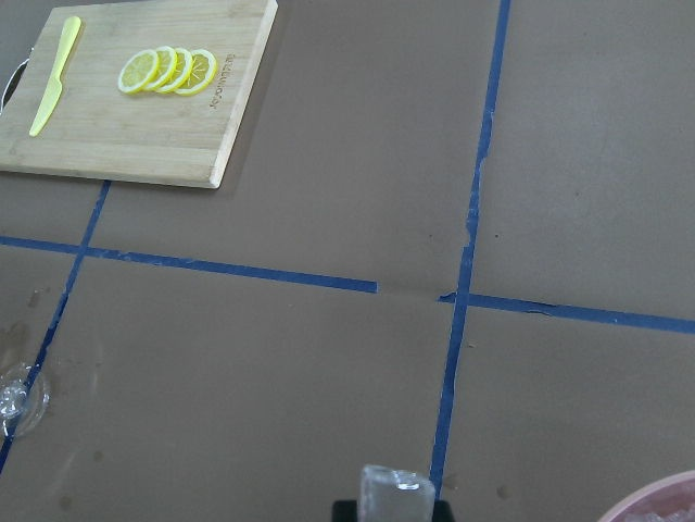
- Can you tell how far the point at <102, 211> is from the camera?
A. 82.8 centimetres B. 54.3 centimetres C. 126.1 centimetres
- B.
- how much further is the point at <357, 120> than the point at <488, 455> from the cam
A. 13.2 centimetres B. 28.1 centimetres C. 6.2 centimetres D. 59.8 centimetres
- A.
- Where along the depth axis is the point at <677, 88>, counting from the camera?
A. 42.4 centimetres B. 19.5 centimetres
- A.
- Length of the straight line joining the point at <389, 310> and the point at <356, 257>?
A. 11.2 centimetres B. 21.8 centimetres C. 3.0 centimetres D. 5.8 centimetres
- D.
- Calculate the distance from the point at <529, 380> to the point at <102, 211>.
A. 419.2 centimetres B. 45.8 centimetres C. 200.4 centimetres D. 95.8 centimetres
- B.
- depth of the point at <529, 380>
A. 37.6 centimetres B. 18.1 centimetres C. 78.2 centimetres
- A.
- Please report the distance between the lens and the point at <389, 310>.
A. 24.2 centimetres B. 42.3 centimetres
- B.
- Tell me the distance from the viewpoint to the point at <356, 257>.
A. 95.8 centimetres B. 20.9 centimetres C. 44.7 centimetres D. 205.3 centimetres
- C.
